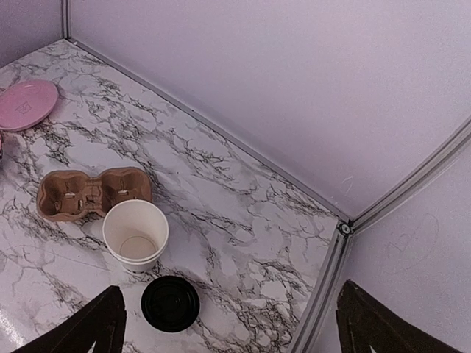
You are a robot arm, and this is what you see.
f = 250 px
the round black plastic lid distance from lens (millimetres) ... 358
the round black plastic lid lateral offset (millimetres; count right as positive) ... -92
